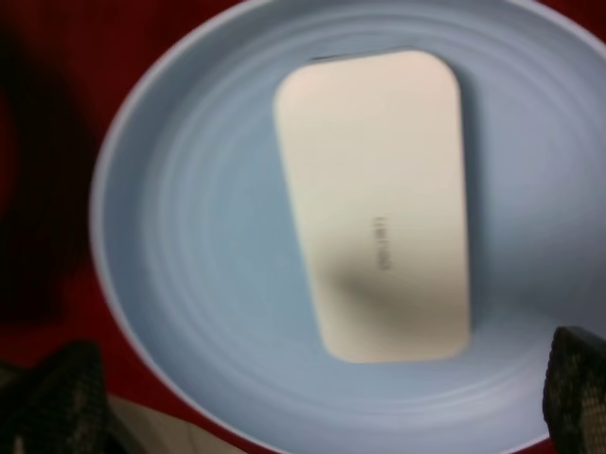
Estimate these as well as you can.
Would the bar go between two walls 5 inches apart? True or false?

true

